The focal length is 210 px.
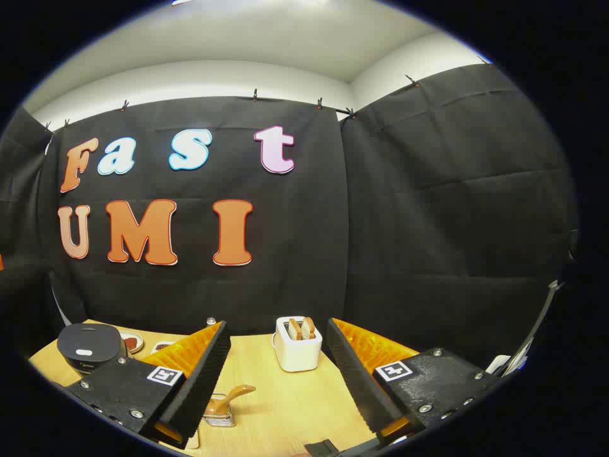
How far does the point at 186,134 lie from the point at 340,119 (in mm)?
919

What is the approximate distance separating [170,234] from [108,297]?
0.543 m

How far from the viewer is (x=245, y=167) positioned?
0.865 m

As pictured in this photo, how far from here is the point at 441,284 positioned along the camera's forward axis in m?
0.594

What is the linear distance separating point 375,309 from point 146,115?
5.273 feet

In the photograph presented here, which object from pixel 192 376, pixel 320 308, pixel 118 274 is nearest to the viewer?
pixel 192 376

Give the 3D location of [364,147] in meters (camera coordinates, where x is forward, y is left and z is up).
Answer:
(0.974, -0.332, 0.483)

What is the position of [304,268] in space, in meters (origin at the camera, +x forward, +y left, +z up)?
(0.954, -0.002, -0.218)

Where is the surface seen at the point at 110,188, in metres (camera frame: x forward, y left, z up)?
(0.611, 0.900, 0.233)

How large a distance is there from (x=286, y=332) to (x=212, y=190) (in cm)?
71.2

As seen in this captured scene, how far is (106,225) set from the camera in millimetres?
607

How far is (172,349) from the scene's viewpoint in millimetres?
81

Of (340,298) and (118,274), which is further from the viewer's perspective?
(340,298)

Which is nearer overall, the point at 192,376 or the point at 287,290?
the point at 192,376

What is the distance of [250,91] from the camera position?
89.7 cm

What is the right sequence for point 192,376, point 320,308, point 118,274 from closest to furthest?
point 192,376 → point 118,274 → point 320,308

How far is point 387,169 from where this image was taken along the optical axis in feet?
2.797

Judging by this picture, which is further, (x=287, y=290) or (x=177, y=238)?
(x=287, y=290)

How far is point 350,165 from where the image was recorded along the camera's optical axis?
42.09 inches

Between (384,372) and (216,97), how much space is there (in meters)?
1.257

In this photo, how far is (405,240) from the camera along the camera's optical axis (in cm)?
76.3

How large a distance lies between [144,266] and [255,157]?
782 mm

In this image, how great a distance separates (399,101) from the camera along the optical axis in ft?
2.384
